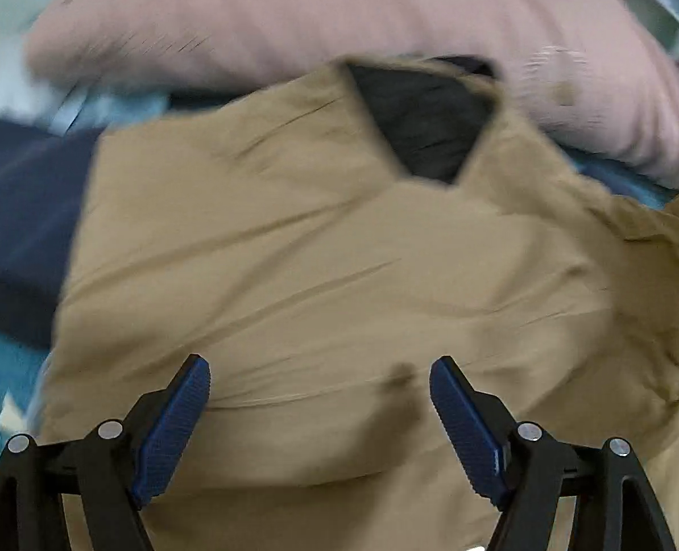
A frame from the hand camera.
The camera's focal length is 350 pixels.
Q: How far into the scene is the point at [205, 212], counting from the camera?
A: I'd say 17.4 cm.
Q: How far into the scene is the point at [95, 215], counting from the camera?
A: I'd say 15.8 cm.
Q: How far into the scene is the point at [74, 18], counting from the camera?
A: I'd say 17.4 cm.
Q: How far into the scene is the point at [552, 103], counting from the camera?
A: I'd say 27.3 cm.
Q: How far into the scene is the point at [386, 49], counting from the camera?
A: I'd say 24.0 cm.
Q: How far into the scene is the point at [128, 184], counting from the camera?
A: I'd say 17.2 cm.
